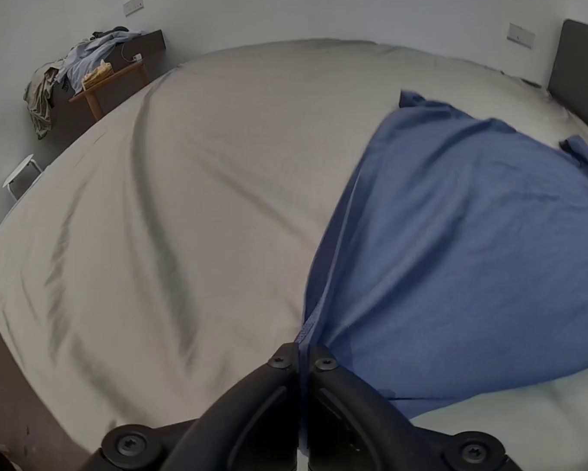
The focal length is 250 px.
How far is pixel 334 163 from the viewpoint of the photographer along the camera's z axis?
28.4cm

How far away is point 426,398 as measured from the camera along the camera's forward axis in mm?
126

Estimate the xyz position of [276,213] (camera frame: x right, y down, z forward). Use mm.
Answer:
(-18, -22, 243)

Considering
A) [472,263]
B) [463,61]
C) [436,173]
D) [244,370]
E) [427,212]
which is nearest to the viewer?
[244,370]

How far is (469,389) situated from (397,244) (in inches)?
5.16

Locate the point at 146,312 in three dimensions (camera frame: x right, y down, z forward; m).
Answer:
(-0.130, 0.067, 0.185)

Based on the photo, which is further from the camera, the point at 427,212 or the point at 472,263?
the point at 427,212

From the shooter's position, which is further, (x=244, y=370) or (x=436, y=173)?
(x=436, y=173)

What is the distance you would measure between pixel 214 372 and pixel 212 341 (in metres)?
0.025

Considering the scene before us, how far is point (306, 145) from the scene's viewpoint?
31.6 centimetres

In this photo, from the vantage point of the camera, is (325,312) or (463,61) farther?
(463,61)

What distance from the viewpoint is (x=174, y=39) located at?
1.068 m

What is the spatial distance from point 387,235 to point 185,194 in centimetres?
23.1

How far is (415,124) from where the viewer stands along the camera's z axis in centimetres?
32.3

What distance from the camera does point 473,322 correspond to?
0.148m

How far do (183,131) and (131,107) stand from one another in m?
0.446

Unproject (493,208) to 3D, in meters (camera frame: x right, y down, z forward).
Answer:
(0.216, -0.030, 0.208)

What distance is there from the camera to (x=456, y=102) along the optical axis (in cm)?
41.9

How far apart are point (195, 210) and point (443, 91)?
1.986ft

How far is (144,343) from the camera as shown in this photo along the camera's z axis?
168 mm

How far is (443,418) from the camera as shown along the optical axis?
0.394 ft

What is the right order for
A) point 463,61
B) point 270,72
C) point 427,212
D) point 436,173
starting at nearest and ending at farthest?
point 427,212, point 436,173, point 270,72, point 463,61

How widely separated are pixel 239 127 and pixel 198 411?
384 millimetres
